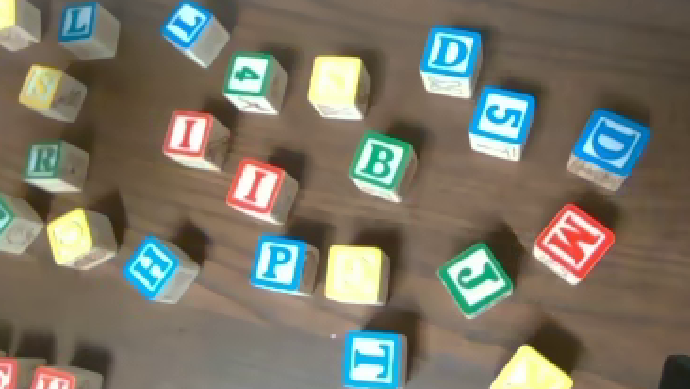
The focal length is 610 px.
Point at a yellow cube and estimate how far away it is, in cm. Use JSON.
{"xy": [357, 263], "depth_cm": 34.7}
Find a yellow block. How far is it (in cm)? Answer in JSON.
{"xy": [532, 386], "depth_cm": 30.6}
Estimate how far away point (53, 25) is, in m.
0.492
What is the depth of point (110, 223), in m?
0.430
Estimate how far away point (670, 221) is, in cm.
33.3
